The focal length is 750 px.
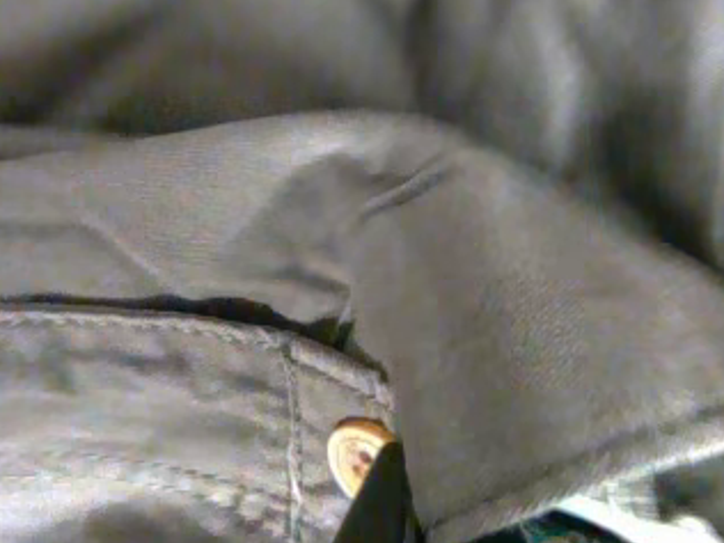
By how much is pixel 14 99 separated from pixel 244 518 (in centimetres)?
10.9

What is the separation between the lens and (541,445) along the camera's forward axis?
83mm

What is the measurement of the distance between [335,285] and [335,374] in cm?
2.0

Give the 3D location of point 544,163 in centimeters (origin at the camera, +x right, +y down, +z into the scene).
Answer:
(3.8, -2.2, 14.9)

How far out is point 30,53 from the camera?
165mm

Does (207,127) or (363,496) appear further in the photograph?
(207,127)

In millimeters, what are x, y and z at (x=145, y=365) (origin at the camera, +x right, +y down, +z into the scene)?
(-49, 21, 180)

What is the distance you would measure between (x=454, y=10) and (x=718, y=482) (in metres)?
0.108

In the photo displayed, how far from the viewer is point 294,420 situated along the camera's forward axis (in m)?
0.173

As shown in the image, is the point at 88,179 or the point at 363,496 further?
the point at 88,179

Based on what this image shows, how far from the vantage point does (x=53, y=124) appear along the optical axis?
169mm

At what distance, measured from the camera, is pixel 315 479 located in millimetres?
173

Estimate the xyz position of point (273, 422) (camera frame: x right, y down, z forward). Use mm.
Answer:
(-19, 34, 175)

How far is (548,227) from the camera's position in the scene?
11.4cm

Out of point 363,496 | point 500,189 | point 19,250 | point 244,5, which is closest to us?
point 363,496

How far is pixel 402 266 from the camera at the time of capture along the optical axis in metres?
0.127

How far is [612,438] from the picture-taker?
0.082 meters

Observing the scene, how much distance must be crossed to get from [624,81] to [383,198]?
5.4cm

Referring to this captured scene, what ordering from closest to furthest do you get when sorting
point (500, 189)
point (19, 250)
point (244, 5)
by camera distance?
point (500, 189) < point (244, 5) < point (19, 250)

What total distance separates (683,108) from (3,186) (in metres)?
0.147

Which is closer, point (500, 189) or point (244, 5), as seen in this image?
point (500, 189)

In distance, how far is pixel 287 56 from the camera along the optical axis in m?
0.156

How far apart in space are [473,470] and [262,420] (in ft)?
0.331
